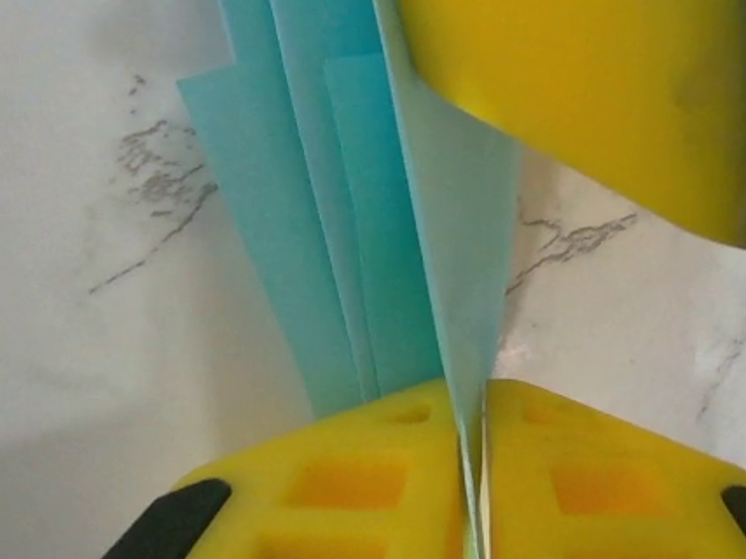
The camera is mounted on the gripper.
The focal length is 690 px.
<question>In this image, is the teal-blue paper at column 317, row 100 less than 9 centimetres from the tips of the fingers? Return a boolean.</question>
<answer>true</answer>
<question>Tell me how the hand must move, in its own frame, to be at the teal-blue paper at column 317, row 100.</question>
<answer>1.9 centimetres left, 4.3 centimetres up and 0.8 centimetres forward</answer>
